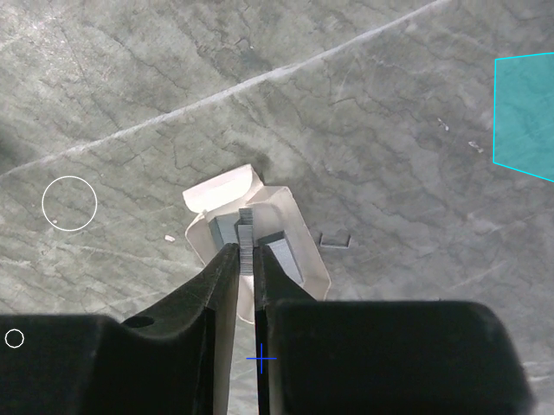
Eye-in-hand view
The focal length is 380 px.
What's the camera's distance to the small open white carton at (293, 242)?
Around 0.162 m
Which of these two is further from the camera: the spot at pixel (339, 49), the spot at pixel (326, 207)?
The spot at pixel (326, 207)
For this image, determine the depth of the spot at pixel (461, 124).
Around 0.142 m
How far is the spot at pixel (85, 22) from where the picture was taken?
Around 0.117 m
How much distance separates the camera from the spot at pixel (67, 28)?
Around 0.118 m
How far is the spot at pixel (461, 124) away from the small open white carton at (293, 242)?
Around 0.079 m
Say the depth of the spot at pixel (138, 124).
Around 0.135 m
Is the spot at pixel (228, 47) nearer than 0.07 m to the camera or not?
No
